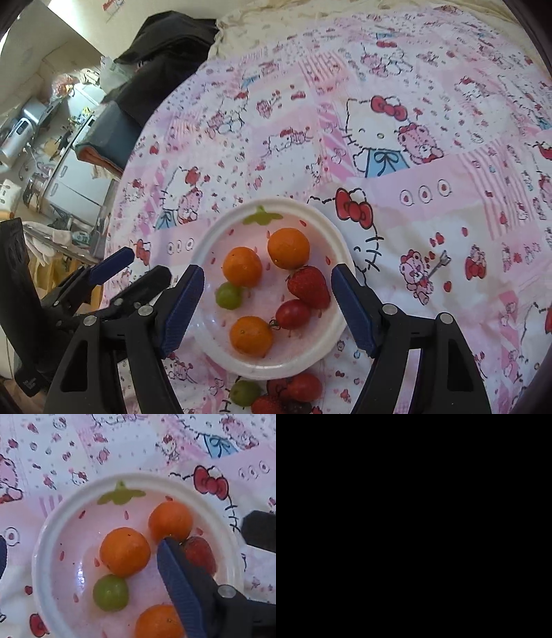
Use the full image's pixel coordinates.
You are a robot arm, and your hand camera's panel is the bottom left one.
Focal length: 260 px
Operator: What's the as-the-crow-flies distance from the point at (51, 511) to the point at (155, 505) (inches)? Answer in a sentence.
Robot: The vector from the point at (51, 511) to the point at (155, 505) has a length of 4.2 in.
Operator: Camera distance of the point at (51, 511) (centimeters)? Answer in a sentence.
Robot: The distance from the camera to the point at (51, 511) is 22.9 cm.
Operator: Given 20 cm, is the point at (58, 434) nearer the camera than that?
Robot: No.
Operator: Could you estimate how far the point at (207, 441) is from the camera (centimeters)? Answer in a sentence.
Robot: The camera is separated from the point at (207, 441) by 32.1 cm.
